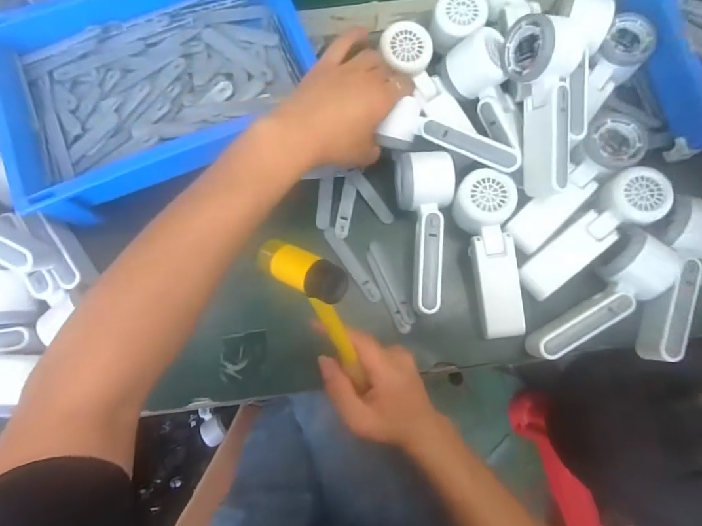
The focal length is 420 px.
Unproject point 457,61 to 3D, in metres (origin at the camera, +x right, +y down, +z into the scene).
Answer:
(0.112, -0.212, 0.444)

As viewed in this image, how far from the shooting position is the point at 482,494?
376 millimetres

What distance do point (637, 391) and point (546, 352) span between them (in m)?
0.180

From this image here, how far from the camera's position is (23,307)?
42.5cm

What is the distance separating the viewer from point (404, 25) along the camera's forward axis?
1.470ft

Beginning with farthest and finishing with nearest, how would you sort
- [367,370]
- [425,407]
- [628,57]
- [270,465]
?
1. [270,465]
2. [628,57]
3. [425,407]
4. [367,370]

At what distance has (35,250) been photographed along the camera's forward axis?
412 mm

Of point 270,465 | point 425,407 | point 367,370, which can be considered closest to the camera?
point 367,370

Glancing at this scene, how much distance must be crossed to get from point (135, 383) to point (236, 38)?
0.369 metres

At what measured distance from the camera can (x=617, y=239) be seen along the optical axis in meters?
0.415

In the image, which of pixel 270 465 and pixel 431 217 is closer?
pixel 431 217

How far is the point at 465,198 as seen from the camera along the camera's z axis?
0.418 m

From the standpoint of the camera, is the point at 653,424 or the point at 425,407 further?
the point at 653,424

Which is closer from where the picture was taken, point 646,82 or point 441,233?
point 441,233

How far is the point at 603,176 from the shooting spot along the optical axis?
0.433 m

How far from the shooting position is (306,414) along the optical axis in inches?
21.42

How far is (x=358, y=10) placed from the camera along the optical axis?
0.520 m

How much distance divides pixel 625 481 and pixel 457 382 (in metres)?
0.637

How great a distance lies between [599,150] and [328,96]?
0.284 metres

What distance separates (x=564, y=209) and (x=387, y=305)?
0.671ft

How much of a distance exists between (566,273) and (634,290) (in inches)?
2.48

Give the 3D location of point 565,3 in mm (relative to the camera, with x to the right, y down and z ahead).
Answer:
(214, -259, 422)

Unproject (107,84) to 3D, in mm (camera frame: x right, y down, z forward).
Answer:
(-249, -182, 432)
